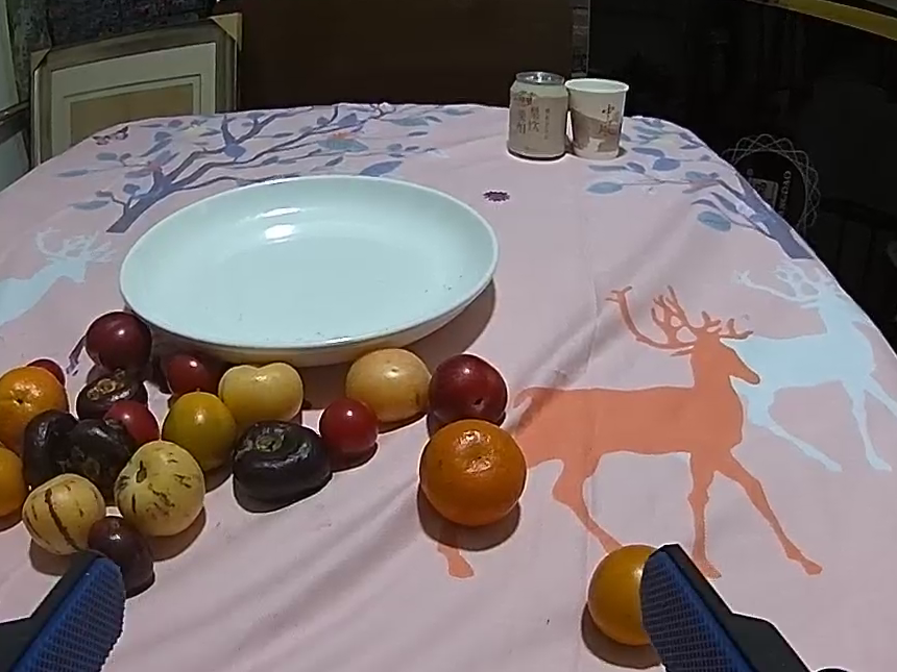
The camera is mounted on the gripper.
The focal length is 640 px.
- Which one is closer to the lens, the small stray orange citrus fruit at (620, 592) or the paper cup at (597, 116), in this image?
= small stray orange citrus fruit
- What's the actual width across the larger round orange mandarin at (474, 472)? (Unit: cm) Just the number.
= 4.5
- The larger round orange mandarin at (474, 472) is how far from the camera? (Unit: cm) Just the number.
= 25.8
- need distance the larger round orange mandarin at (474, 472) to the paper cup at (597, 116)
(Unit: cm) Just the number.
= 53.1
